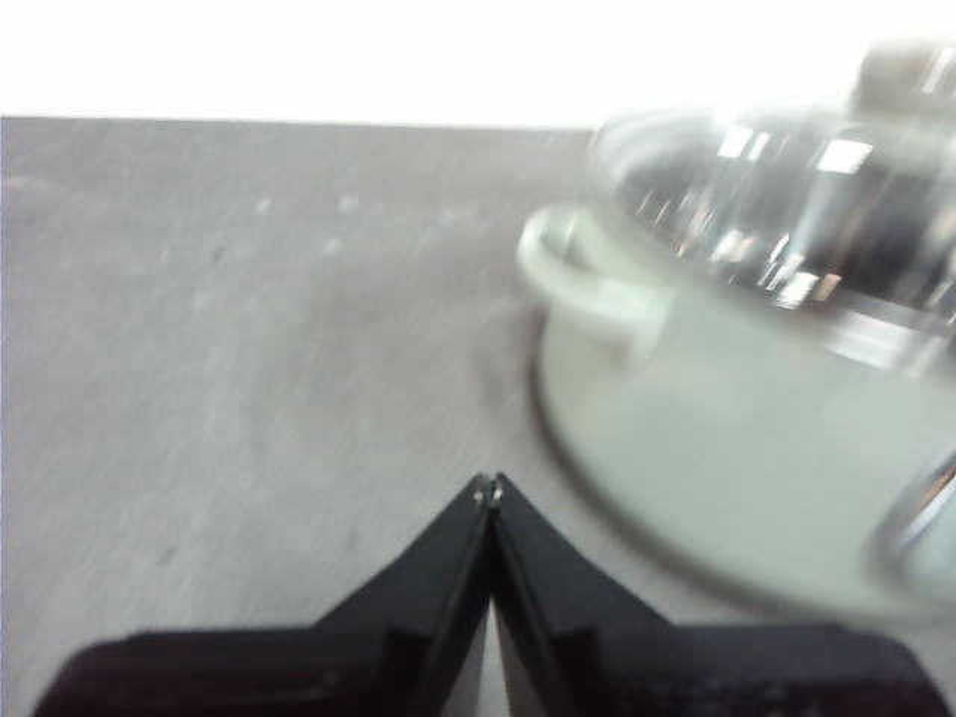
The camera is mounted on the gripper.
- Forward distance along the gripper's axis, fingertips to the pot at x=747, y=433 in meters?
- Roughly 0.095 meters
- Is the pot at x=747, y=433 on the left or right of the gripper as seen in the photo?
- Right
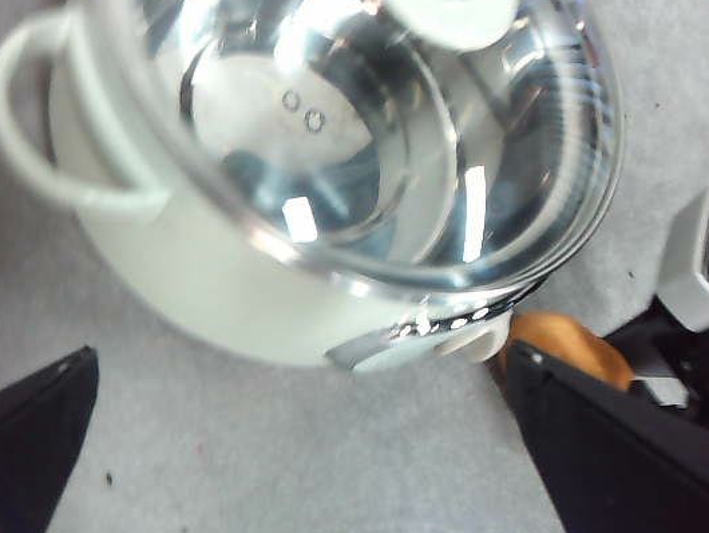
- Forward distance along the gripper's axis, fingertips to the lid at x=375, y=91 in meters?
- Roughly 0.269 meters
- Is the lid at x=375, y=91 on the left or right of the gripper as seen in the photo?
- Right
